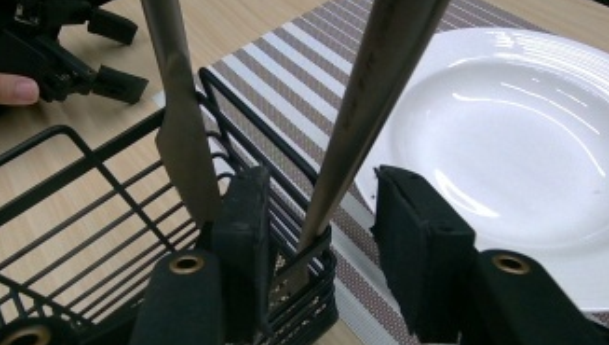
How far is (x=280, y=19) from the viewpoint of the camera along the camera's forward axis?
392 mm

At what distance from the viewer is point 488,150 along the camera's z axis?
0.28 metres

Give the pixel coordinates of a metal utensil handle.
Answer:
[378,69]

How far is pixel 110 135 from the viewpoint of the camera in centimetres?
31.9

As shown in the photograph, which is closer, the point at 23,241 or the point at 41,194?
the point at 41,194

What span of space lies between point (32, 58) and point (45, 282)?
153mm

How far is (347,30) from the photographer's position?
37.6cm

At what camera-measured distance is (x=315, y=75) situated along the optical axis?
1.127 feet

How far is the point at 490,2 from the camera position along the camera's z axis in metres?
0.39

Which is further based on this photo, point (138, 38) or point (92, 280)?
point (138, 38)

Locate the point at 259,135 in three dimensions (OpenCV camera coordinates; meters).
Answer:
(-0.034, -0.028, 0.309)

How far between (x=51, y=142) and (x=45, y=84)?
56 millimetres

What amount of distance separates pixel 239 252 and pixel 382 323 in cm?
17.9

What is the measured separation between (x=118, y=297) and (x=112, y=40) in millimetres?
273

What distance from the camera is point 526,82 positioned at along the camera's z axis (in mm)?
297

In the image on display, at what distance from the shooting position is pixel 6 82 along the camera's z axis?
0.887ft

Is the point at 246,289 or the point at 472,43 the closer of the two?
the point at 246,289

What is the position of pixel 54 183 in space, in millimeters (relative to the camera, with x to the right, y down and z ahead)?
(-86, 4, 135)
